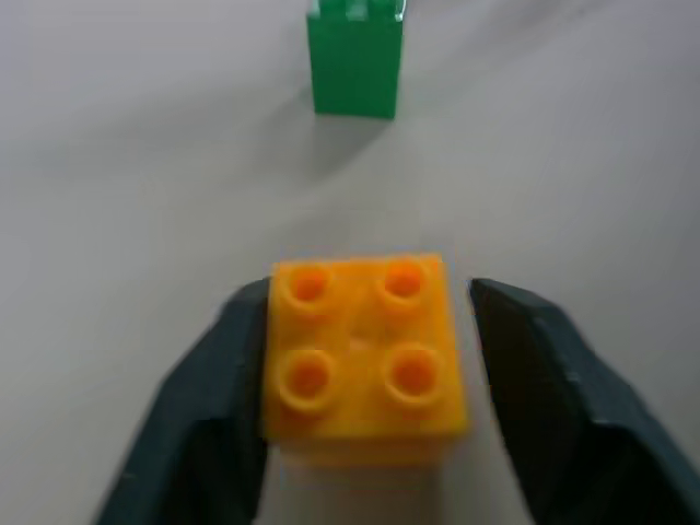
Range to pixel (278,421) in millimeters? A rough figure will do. 75 mm
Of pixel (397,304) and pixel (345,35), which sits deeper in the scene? pixel (345,35)
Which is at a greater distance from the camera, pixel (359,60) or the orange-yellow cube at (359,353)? pixel (359,60)
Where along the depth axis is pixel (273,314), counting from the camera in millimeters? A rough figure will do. 84 mm
